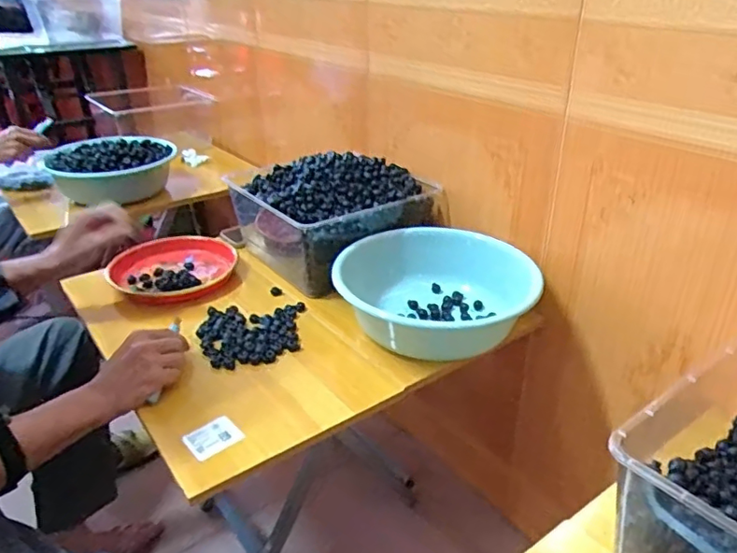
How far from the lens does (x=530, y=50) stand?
83.3 centimetres

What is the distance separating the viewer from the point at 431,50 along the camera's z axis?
41.10 inches

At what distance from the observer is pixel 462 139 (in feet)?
3.27

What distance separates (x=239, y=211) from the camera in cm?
115.0

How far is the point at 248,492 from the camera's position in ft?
4.01

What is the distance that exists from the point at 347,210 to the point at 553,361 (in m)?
0.42

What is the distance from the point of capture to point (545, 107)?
2.723 ft

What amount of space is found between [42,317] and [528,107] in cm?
88.9

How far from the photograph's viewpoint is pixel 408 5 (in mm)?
1061

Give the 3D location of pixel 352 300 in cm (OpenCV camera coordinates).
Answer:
(-2.4, 3.6, 89.3)

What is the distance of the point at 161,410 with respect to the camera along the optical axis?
763 mm

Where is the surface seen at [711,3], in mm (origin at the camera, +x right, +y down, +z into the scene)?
(368, -293, 629)

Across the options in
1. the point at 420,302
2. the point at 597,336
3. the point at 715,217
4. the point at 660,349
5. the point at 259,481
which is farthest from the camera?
the point at 259,481

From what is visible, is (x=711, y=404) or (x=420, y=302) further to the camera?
(x=420, y=302)

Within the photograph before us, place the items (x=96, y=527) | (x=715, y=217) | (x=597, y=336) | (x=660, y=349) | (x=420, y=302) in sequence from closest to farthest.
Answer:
1. (x=715, y=217)
2. (x=660, y=349)
3. (x=597, y=336)
4. (x=420, y=302)
5. (x=96, y=527)

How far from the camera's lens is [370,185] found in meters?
1.05

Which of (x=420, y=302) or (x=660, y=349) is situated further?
(x=420, y=302)

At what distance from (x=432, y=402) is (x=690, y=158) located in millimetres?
687

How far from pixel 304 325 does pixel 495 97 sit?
1.512ft

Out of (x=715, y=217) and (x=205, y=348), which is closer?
(x=715, y=217)

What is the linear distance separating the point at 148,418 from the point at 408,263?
46.3cm

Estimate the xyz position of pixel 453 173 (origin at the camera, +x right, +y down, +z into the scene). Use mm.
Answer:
(154, -187, 1063)

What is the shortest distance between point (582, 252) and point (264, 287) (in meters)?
0.54
